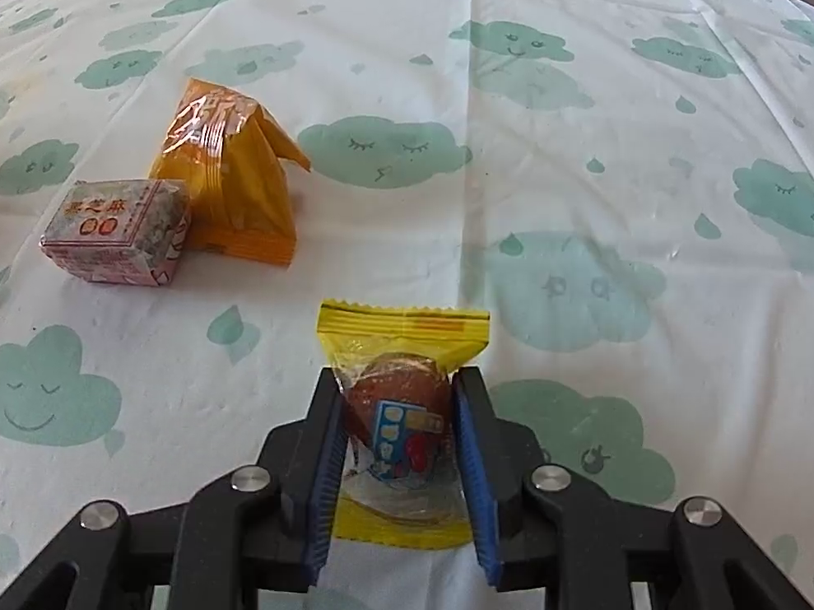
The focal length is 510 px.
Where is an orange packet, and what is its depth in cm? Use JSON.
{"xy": [225, 145], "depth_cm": 15.5}
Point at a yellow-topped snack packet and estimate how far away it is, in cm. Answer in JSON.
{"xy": [394, 360], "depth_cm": 11.2}
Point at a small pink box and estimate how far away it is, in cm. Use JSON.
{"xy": [110, 230], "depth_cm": 14.3}
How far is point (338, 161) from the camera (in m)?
0.19
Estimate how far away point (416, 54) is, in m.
0.25
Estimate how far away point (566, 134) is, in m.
0.20
